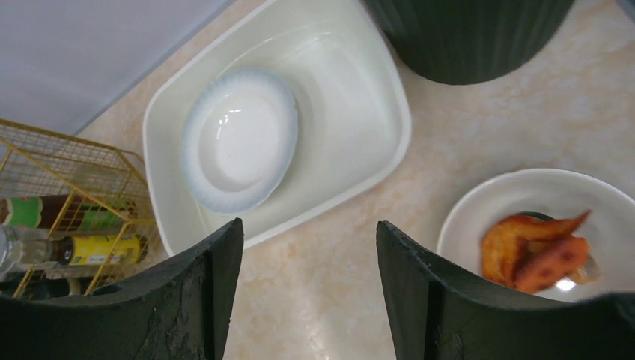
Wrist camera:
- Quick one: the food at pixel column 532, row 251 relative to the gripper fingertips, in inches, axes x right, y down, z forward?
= 7.6, 1.6, 5.3
